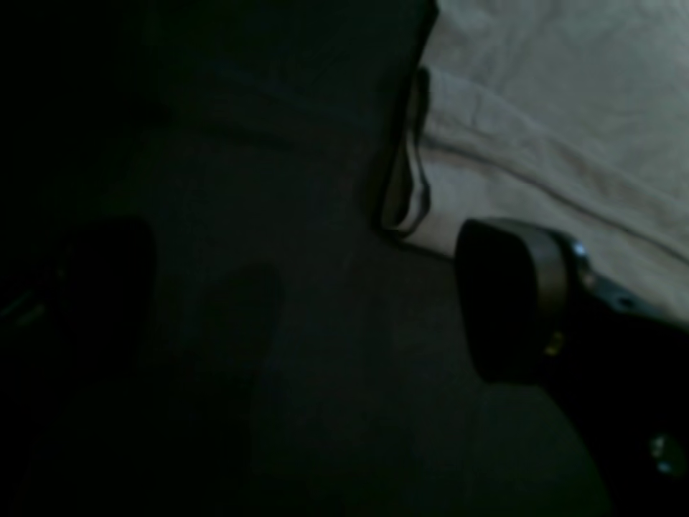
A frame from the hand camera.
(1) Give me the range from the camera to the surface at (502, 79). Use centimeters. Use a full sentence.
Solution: The camera sees the surface at (502, 79) at a depth of 25.1 cm.
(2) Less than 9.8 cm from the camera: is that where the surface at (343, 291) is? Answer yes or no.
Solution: no
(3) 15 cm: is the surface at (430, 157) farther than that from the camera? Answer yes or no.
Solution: yes
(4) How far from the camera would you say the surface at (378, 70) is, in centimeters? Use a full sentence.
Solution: The surface at (378, 70) lies at roughly 20.9 cm from the camera.
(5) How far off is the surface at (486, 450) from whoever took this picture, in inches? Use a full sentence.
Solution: Relative to the camera, the surface at (486, 450) sits at a depth of 9.5 in.
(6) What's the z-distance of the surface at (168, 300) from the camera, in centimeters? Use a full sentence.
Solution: Measured from the camera, the surface at (168, 300) is 17.1 cm away.
